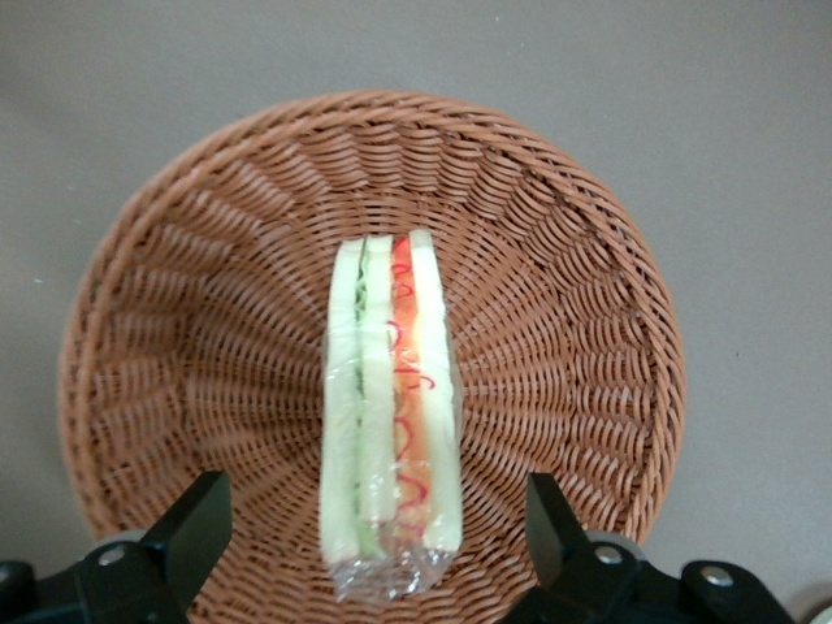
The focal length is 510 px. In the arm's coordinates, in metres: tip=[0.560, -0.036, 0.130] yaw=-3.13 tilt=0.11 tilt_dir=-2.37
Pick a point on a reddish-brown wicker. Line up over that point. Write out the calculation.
Reddish-brown wicker: pixel (196, 325)
Spot straight below the gripper: (381, 467)
Error right in the picture: about -0.096 m
Error up in the picture: about 0.041 m
Picture right, in the arm's axes = (cos(yaw), sin(yaw)) = (cos(-3.13), sin(-3.13)) = (-1.000, -0.012)
Picture up, in the arm's axes = (-sin(yaw), cos(yaw)) = (0.012, -1.000)
Move = error right * picture right + error up * picture up = -0.096 * (-1.000, -0.012) + 0.041 * (0.012, -1.000) = (0.096, -0.040) m
Target = tip + move = (0.560, -0.036) + (0.096, -0.040) = (0.656, -0.076) m
Distance to move = sqrt(0.096^2 + (-0.040)^2) = 0.104 m
Lined up to begin with (within 0.02 m)? 0.104 >= 0.02, so no
